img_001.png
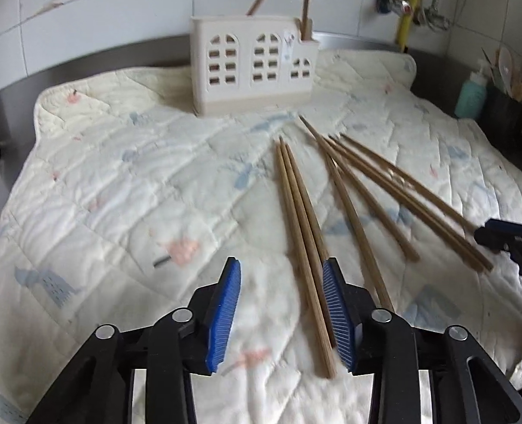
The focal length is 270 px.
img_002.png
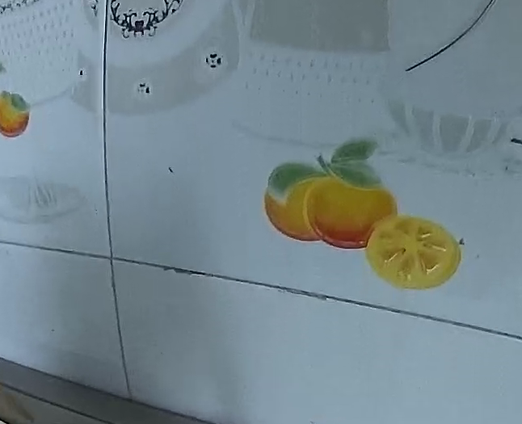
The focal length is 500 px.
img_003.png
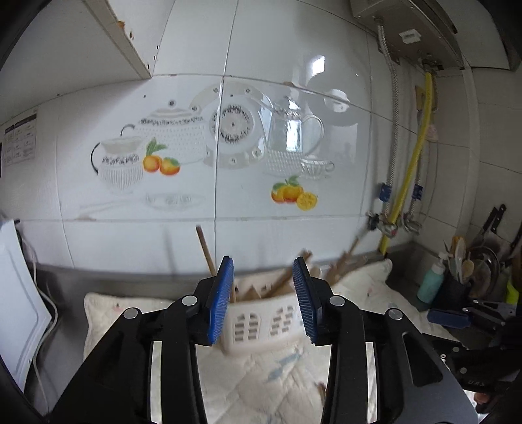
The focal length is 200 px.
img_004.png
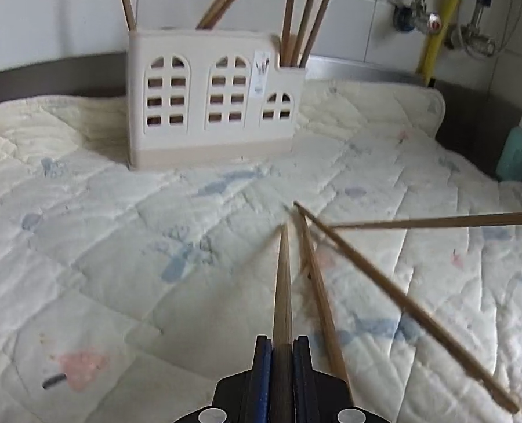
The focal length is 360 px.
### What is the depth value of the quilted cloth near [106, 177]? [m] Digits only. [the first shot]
0.252

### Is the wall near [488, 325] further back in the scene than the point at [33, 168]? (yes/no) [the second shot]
no

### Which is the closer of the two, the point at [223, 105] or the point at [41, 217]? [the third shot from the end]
point at [223, 105]

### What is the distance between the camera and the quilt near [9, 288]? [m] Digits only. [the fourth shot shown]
0.195

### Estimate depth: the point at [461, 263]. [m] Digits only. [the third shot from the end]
0.226

